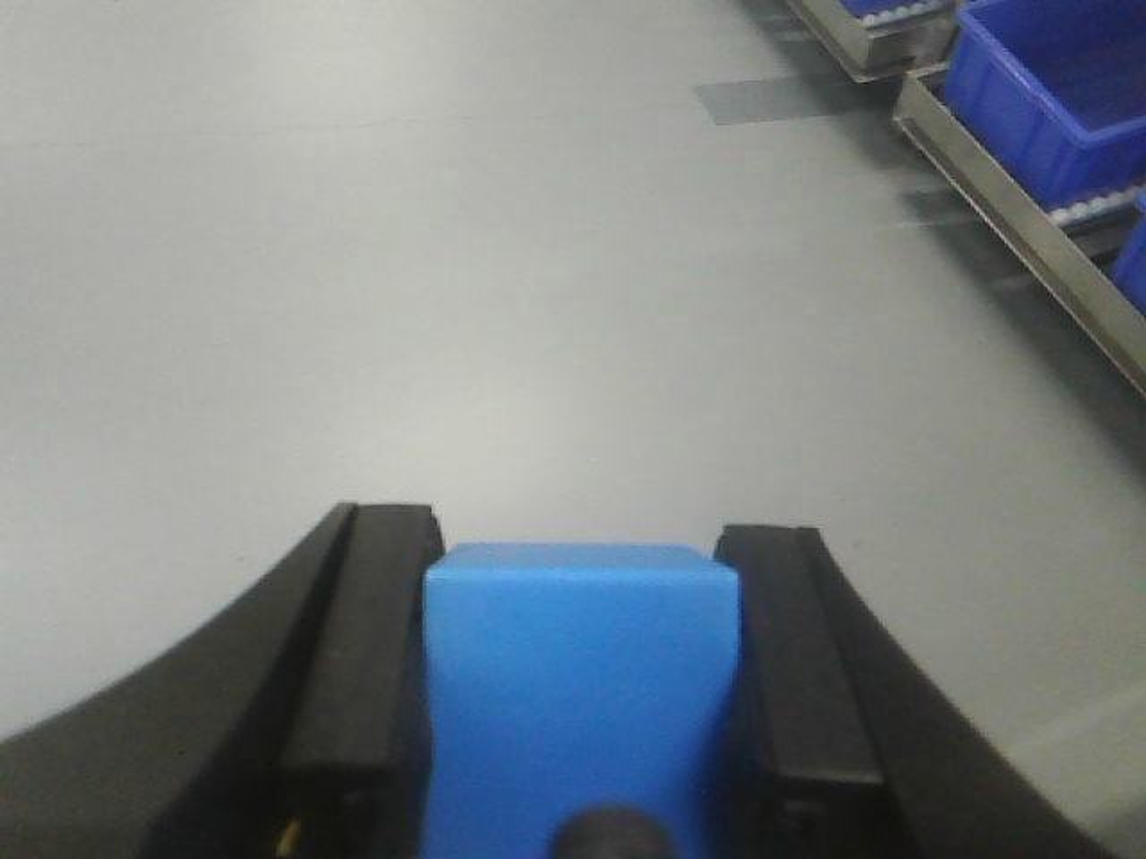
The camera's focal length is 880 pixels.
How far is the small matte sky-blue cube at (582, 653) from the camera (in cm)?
10.0
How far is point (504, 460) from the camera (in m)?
1.239
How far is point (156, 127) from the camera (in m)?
1.685
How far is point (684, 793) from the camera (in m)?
0.100
